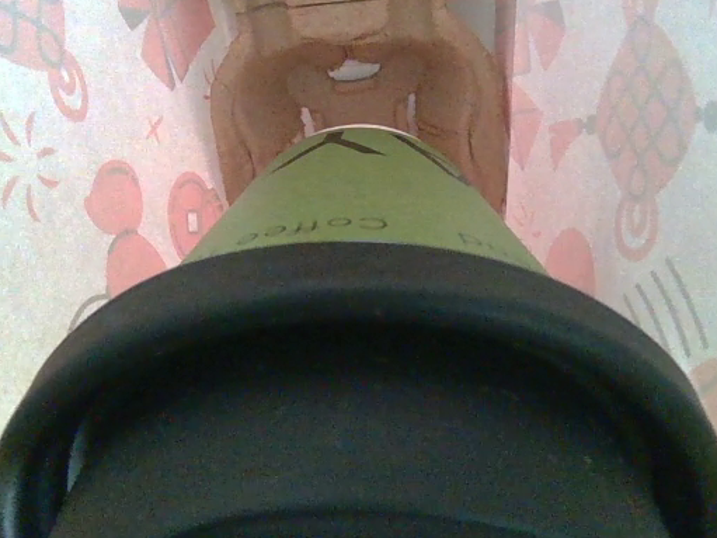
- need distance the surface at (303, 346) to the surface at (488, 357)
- 2.1 centimeters.
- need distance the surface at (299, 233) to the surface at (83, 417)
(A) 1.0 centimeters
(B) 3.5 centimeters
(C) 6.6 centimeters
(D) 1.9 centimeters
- (B) 3.5 centimeters
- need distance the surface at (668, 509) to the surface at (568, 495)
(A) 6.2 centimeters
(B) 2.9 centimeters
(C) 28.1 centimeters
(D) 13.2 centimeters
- (B) 2.9 centimeters
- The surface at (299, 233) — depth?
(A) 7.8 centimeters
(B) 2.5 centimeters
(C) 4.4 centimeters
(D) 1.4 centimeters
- (A) 7.8 centimeters
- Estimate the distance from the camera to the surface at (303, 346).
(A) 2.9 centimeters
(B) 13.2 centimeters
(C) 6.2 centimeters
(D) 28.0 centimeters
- (C) 6.2 centimeters
